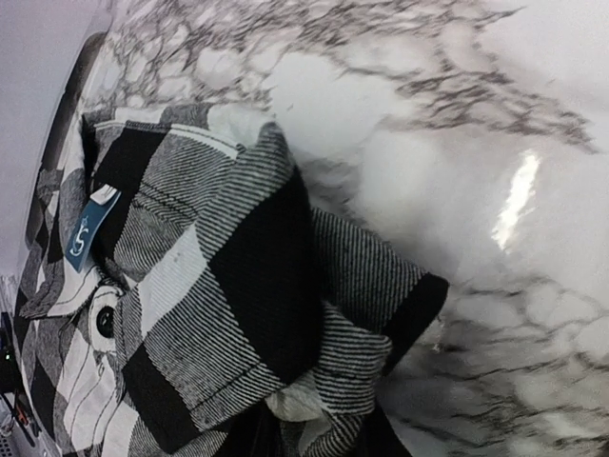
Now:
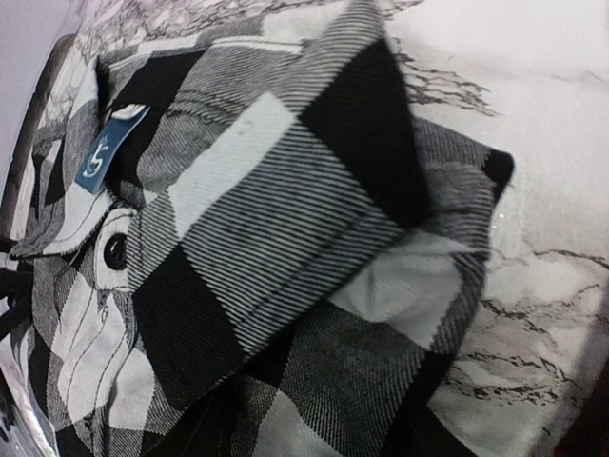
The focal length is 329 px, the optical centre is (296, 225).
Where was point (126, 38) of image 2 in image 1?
[164, 37]
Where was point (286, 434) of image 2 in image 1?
out of view
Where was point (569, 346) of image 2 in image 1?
out of view
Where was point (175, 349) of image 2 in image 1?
moved
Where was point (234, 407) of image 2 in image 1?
on the gripper
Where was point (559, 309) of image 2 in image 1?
out of view
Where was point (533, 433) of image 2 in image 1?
out of view
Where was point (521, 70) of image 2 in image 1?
out of view
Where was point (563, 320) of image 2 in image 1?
out of view
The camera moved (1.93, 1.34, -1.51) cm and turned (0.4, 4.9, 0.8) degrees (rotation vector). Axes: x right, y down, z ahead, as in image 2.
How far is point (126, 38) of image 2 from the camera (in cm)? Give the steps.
In image 1: (164, 37)
Lens distortion: too large to triangulate
Estimated depth ≈ 19.2 cm
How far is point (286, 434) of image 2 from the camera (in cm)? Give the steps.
In image 1: out of view, so can't triangulate
Estimated depth ≈ 8.4 cm
